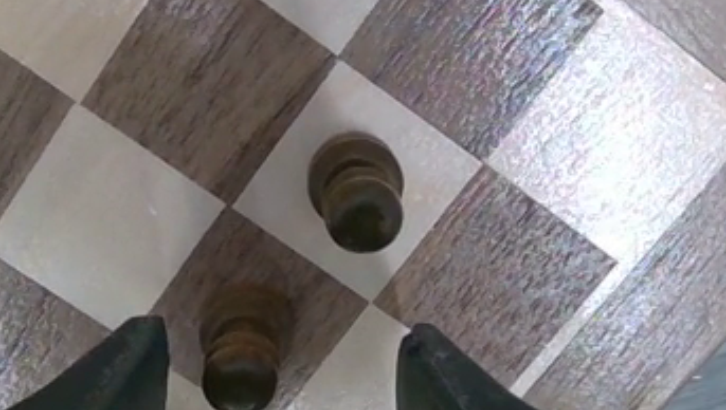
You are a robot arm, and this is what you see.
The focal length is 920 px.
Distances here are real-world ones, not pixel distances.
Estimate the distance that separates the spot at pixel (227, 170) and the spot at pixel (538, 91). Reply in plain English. They're about 5.2 centimetres apart.
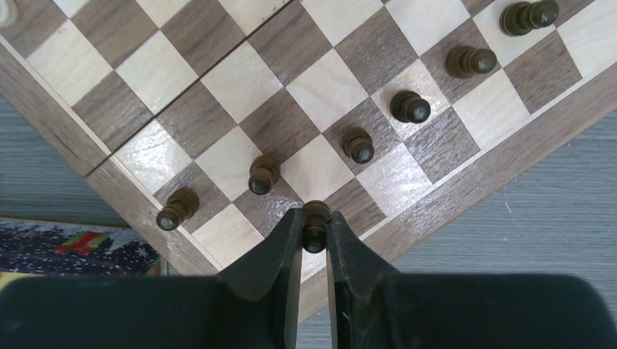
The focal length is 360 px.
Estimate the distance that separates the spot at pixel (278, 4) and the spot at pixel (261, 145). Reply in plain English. They're about 6.8 centimetres apart.
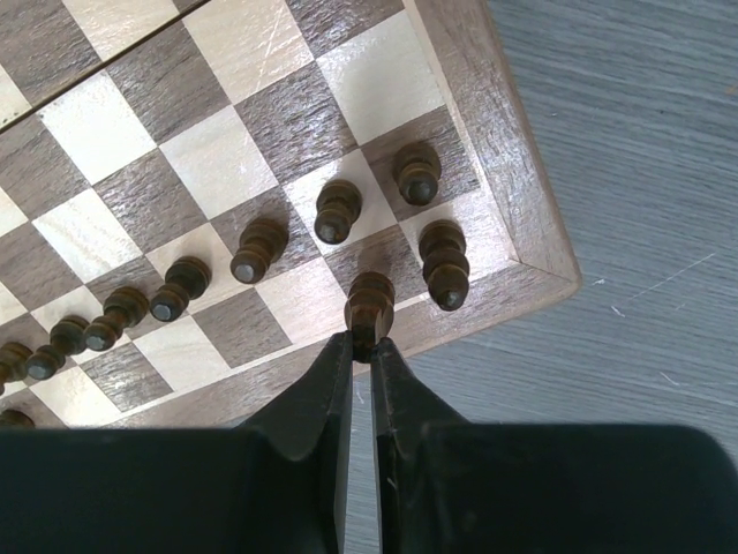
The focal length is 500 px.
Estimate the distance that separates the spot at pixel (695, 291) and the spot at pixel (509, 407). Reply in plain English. They're about 9.7 centimetres apart.
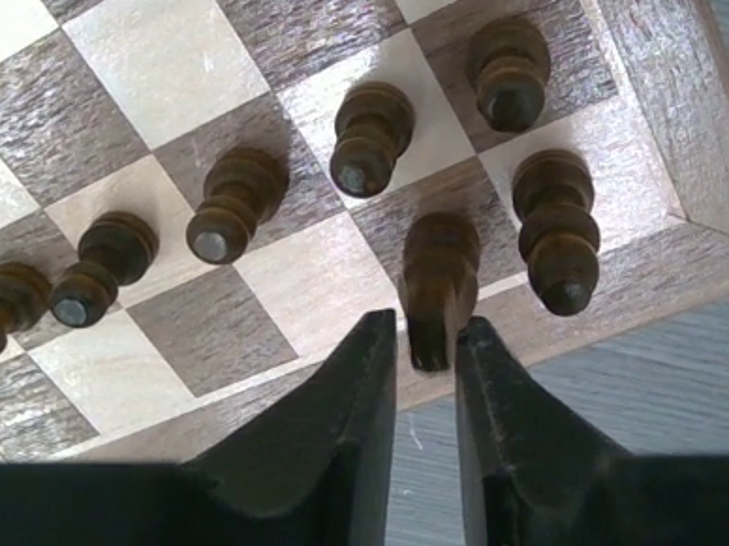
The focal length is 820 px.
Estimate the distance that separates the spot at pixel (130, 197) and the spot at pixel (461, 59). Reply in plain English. They're about 7.8 centimetres apart.
